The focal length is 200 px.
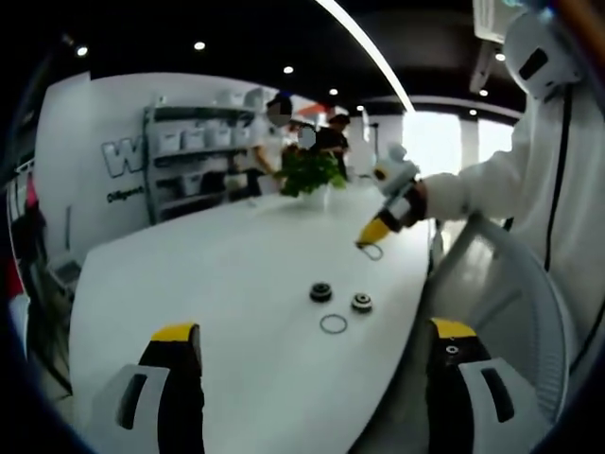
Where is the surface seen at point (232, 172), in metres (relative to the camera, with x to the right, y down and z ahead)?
(-1.154, -0.887, 2.769)

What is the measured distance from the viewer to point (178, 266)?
47.8cm

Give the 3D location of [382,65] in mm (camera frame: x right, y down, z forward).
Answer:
(1052, -2382, 2001)

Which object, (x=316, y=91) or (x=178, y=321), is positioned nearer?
(x=178, y=321)

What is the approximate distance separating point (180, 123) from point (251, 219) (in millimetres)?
2203

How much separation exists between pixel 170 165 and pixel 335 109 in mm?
3815

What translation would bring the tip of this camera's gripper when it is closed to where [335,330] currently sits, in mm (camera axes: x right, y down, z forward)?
(38, 98, 174)

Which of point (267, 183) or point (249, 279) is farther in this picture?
point (267, 183)

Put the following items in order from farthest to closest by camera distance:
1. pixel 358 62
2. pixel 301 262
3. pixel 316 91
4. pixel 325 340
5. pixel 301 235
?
pixel 316 91 > pixel 358 62 > pixel 301 235 > pixel 301 262 > pixel 325 340

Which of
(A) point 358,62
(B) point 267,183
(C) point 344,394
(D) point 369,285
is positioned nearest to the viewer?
(C) point 344,394

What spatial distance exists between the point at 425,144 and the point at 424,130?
353 millimetres

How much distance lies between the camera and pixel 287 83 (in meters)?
2.990

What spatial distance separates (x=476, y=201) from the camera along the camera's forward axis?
283 millimetres

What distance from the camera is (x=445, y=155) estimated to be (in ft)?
12.432

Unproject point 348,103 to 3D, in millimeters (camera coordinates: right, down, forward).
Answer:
(948, -3093, 4077)

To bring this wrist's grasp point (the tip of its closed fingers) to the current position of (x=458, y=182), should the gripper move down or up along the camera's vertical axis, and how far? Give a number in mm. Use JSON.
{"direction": "up", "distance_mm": 151}

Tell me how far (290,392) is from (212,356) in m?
0.128

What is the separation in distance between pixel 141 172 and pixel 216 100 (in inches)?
51.79

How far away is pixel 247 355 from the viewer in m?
0.240

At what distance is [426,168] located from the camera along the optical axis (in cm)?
417.7

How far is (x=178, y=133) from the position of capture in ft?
5.240

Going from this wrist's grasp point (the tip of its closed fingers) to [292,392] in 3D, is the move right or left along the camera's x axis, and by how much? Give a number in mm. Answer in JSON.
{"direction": "left", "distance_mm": 24}

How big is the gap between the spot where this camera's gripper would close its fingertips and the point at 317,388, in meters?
0.154

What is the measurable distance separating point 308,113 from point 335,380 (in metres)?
4.387

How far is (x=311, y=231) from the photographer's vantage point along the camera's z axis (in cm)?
72.5

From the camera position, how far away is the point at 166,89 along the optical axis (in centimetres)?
163.6

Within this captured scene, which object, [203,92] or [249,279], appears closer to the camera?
[249,279]
